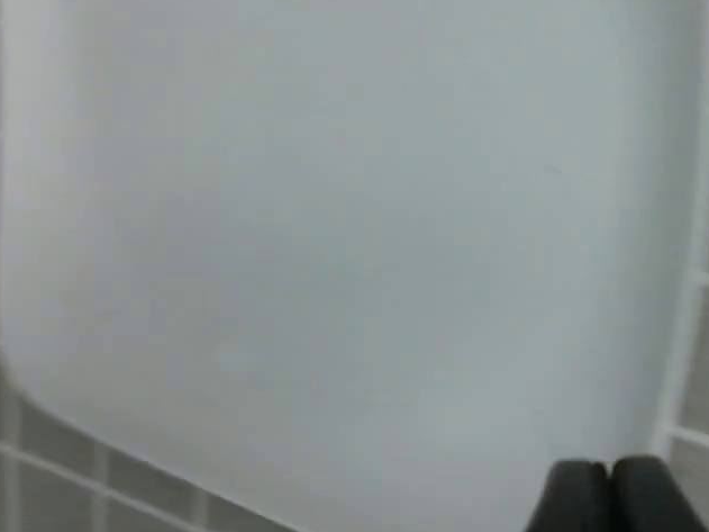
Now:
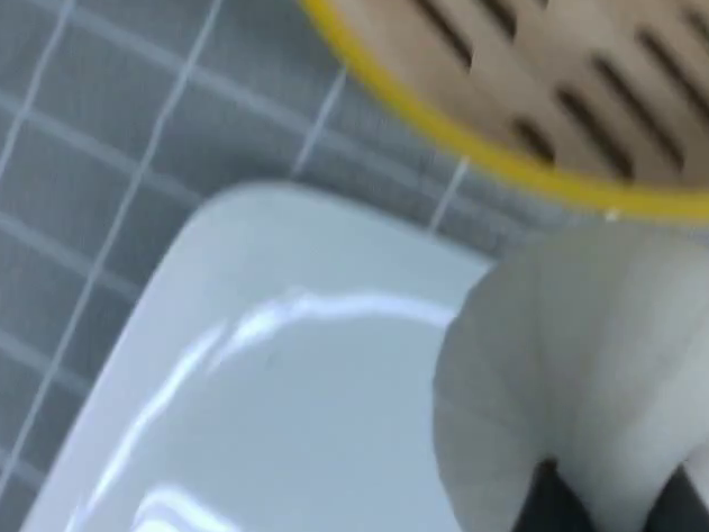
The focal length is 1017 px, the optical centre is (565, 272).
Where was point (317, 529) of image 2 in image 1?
[260, 70]
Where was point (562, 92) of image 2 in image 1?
out of view
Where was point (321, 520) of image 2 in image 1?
[261, 59]
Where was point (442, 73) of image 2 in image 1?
out of view
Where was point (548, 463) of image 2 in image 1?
on the gripper
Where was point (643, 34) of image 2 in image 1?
out of view
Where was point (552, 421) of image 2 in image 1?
moved
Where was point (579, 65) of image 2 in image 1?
out of view
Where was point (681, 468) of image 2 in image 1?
on the gripper
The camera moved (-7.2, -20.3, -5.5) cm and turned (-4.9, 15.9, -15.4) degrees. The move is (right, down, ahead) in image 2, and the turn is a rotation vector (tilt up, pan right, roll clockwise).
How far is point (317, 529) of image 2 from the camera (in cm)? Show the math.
Same point in image 1: (260, 70)
Lens distortion: small
Without the rotation = (260, 70) rotated by (4.9, -15.9, 15.4) degrees = (-2, -182)
Parallax in y = -182 - 529 = -711 px
Pixels from centre = -182 - 272 = -454 px
Depth = (focal length × move down - pixels from centre × move ahead) / parallax = (1017 × (-20.3) - (-454) × (-5.5)) / (-711) = (-20645.1 - 2497) / (-711) = -23142.1 / (-711) = 32.5 cm
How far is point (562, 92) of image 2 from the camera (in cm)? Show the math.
Same point in image 1: out of view, so can't triangulate
Depth by eye ≈ 28.3 cm
